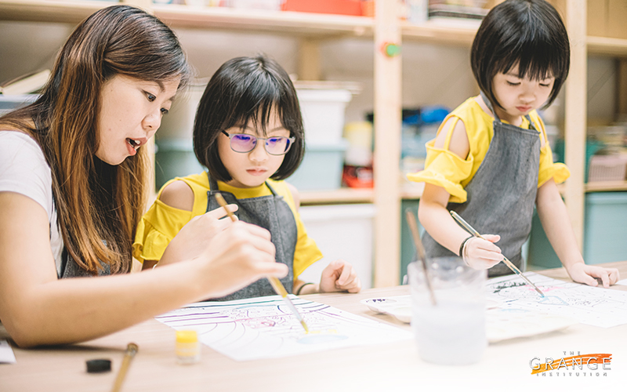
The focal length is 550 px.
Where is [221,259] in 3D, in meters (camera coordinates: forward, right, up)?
(0.60, -0.10, -0.07)

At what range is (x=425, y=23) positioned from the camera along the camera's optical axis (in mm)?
2041

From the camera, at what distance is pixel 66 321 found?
2.07ft

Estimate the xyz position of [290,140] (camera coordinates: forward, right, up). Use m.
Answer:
(1.14, -0.05, 0.11)

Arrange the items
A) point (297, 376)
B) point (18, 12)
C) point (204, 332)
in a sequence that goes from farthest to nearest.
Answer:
1. point (18, 12)
2. point (204, 332)
3. point (297, 376)

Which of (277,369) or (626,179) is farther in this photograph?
(626,179)

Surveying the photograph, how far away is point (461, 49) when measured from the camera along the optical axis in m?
2.56

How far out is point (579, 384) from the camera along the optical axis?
0.58 meters

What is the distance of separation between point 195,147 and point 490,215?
670 millimetres

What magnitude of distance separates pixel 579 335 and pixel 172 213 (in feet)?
2.53

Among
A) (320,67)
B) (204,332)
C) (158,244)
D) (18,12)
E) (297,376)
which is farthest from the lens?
(320,67)

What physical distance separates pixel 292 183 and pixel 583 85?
1347 millimetres

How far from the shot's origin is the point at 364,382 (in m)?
0.55

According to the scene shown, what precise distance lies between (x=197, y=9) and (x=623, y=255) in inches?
80.9

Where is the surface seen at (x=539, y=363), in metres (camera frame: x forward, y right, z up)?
(0.61, 0.25, -0.19)

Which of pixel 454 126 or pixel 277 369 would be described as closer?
pixel 277 369

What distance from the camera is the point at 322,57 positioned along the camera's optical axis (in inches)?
91.7

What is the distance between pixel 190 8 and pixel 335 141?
0.64m

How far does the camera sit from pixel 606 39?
2.40m

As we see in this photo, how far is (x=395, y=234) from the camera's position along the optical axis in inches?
79.4

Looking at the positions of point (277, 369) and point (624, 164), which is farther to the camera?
point (624, 164)

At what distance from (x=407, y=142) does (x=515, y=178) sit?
0.88 meters

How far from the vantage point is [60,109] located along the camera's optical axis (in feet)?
2.73
